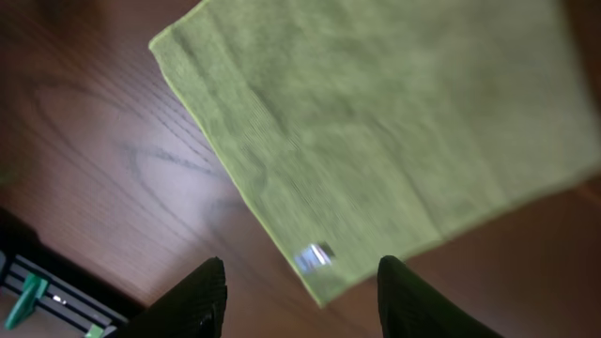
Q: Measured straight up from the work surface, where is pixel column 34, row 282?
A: 1.1 inches.
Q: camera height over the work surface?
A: 10.9 inches.
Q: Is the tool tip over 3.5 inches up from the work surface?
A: Yes.
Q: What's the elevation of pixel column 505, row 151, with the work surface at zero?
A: 0.0 inches.
